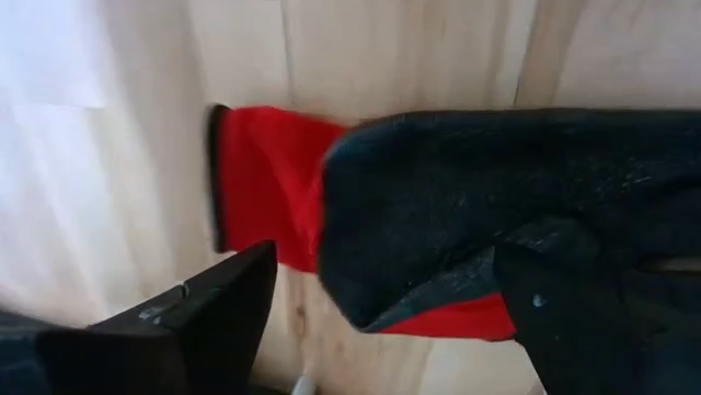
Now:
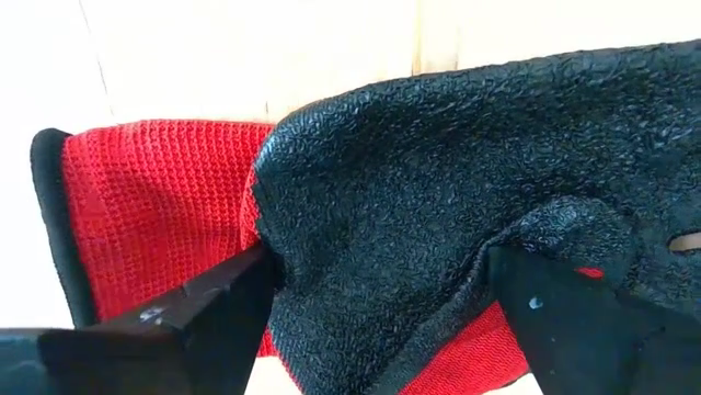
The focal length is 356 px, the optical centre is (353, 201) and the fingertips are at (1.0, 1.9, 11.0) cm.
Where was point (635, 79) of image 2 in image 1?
[601, 134]
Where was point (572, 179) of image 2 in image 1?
[558, 201]
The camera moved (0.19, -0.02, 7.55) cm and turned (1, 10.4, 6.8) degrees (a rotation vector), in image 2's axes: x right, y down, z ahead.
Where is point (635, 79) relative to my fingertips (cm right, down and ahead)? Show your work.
In image 1: (601, 134)
Lens distortion: small
Corrected for the turn = (601, 134) rotated by (-1, -10.4, -6.8) degrees = (506, 124)
Disparity in x = 506 - 635 = -129 px
Pixels from centre = 506 - 353 = 153 px
Depth = (focal length * move right - pixels from centre * move ahead) / disparity = (356 * 0.19 - 153 * 7.55) / (-129) = (67.64 - 1155.15) / (-129) = -1087.51 / (-129) = 8.4 cm
Right of the camera = (x - centre x) * depth / focal length = (635 - 353) * 8.4 / 356 = 6.7 cm
Down from the camera = (y - centre y) * depth / focal length = (79 - 201) * 8.4 / 356 = -2.9 cm
Offset = (right, down, depth) - fingertips = (6.7, -2.9, 8.4) - (1.0, 1.9, 11.0) = (5.7, -4.8, -2.6) cm
Between the fingers? no
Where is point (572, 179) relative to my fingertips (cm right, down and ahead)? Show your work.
In image 1: (558, 201)
Lens distortion: small
Corrected for the turn = (558, 201) rotated by (-1, -10.4, -6.8) degrees = (478, 188)
Disparity in x = 478 - 572 = -94 px
Pixels from centre = 478 - 353 = 125 px
Depth = (focal length * move right - pixels from centre * move ahead) / disparity = (356 * 0.19 - 125 * 7.55) / (-94) = (67.64 - 943.75) / (-94) = -876.11 / (-94) = 9.3 cm
Right of the camera = (x - centre x) * depth / focal length = (572 - 353) * 9.3 / 356 = 5.7 cm
Down from the camera = (y - centre y) * depth / focal length = (179 - 201) * 9.3 / 356 = -0.6 cm
Offset = (right, down, depth) - fingertips = (5.7, -0.6, 9.3) - (1.0, 1.9, 11.0) = (4.7, -2.5, -1.7) cm
Between the fingers? no
